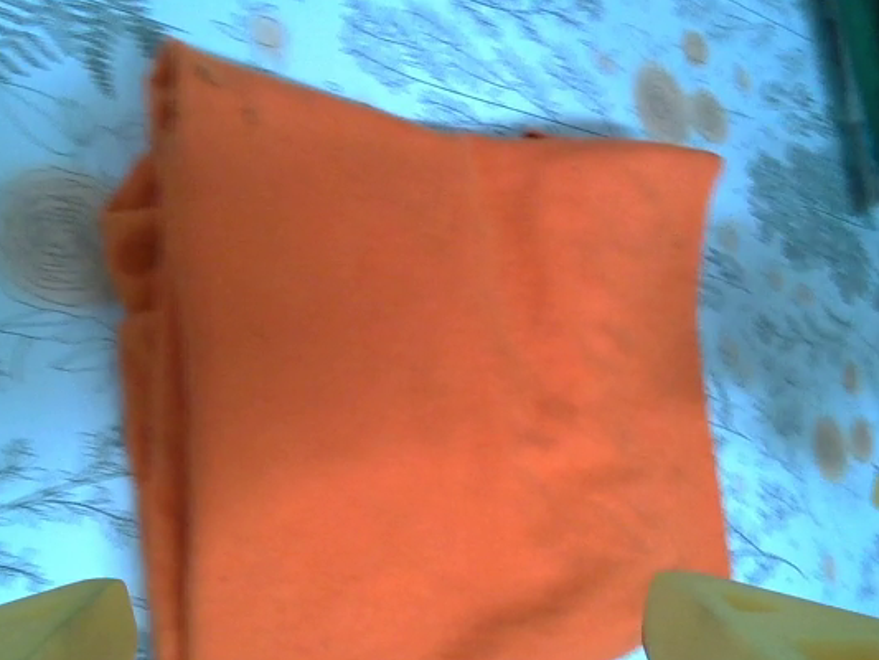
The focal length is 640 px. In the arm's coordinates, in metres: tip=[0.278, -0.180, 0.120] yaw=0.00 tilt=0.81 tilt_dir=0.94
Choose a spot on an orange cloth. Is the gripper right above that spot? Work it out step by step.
Orange cloth: at (421, 446)
Going straight down, the gripper lands at: (219, 555)
Error right in the image ≈ 0.063 m
Error up in the image ≈ 0.029 m
Image right, in the arm's axes = (cos(yaw), sin(yaw)) = (cos(0.00), sin(0.00)) = (1.000, 0.000)
Image up, in the arm's axes = (-sin(yaw), cos(yaw)) = (0.000, 1.000)
Move = error right · image right + error up · image up = 0.063 · (1.000, 0.000) + 0.029 · (0.000, 1.000) = (0.063, 0.029) m
New position = tip + move = (0.278, -0.180) + (0.063, 0.029) = (0.341, -0.151) m
Distance to move = √(0.063² + 0.029²) = 0.069 m
Lined up (within 0.02 m)? 0.069 ≥ 0.02, so no
